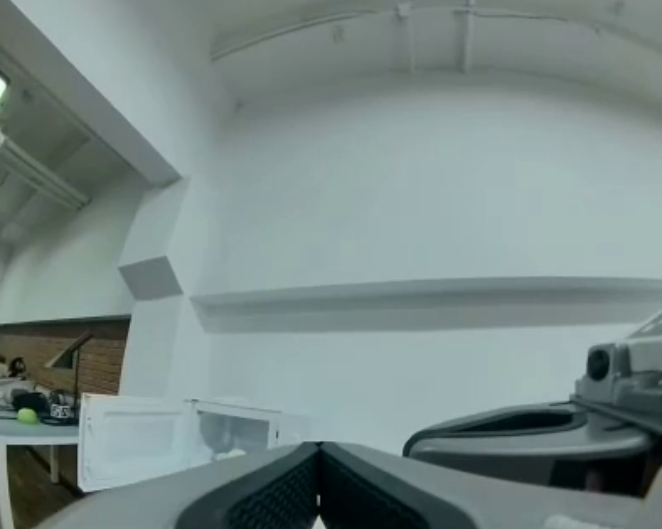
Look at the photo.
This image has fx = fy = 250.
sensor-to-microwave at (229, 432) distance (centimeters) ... 85.5
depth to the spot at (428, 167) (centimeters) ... 118.5
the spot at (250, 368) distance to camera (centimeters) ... 108.9
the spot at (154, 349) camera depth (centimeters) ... 105.1
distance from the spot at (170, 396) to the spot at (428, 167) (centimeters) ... 160.8
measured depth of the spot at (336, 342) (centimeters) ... 105.2
